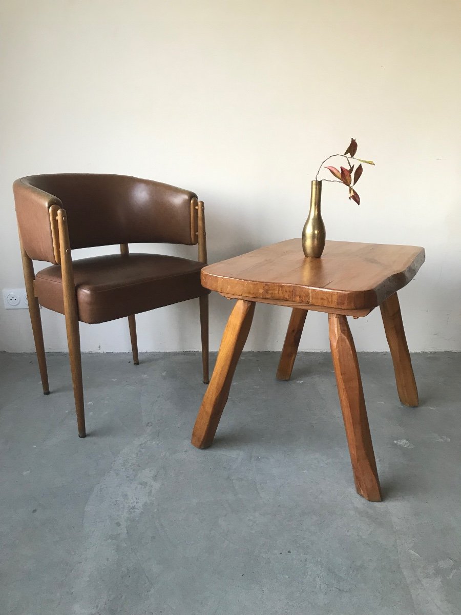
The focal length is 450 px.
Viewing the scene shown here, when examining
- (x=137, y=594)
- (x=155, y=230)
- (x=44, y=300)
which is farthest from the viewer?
(x=155, y=230)

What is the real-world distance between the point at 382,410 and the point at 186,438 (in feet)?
2.13

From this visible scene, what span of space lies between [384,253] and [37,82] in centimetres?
145

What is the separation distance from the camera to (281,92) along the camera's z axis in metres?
1.75

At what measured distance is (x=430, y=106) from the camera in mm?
1736

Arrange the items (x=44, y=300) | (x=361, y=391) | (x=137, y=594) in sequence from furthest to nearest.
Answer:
(x=44, y=300), (x=361, y=391), (x=137, y=594)

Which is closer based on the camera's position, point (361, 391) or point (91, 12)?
point (361, 391)

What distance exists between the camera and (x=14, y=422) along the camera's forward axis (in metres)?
1.44

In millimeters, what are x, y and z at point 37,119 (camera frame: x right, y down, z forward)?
(-761, -741, 1784)

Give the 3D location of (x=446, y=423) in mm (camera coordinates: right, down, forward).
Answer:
(672, 360, 1407)

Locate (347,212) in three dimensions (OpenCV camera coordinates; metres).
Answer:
(0.48, -0.39, 1.86)

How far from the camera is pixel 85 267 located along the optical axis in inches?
58.6

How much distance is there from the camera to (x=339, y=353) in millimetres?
1060

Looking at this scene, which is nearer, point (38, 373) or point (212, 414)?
point (212, 414)

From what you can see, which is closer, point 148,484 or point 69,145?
point 148,484

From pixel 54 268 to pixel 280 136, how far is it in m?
0.99

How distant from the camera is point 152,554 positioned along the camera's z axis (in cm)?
92

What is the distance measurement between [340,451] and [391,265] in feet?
1.74

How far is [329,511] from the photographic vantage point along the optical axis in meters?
1.04

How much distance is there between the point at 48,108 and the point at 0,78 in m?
0.20

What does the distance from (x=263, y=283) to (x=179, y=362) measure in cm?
95

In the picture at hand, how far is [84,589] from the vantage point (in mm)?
847

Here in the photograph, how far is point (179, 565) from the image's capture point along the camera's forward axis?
2.94 ft
